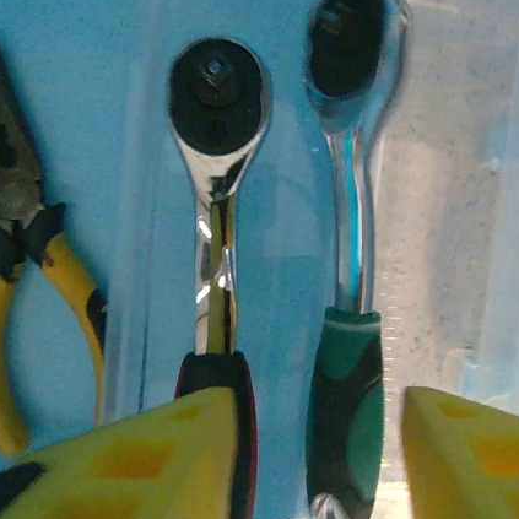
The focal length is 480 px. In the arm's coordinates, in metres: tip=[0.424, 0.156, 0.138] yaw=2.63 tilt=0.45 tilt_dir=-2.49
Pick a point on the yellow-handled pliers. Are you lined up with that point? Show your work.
Yellow-handled pliers: at (21, 228)
Going straight down, the gripper lands at: (263, 300)
Error right in the image ~ -0.095 m
Error up in the image ~ 0.034 m
Image right, in the arm's axes = (cos(yaw), sin(yaw)) = (cos(2.63), sin(2.63)) = (-0.872, 0.490)
Image up, in the arm's axes = (-sin(yaw), cos(yaw)) = (-0.490, -0.872)
Move = error right * image right + error up * image up = -0.095 * (-0.872, 0.490) + 0.034 * (-0.490, -0.872) = (0.066, -0.076) m
New position = tip + move = (0.424, 0.156) + (0.066, -0.076) = (0.490, 0.080) m
Length of the move = sqrt(0.066**2 + (-0.076)**2) = 0.101 m
Lined up (within 0.02 m)? 0.101 >= 0.02, so no
